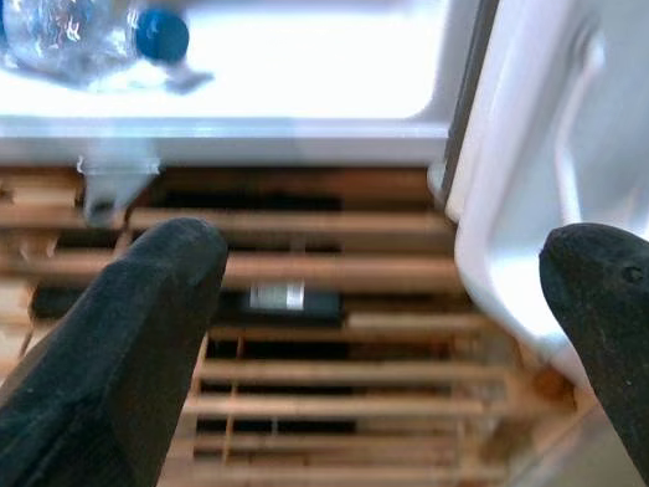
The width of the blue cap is 2.7 cm.
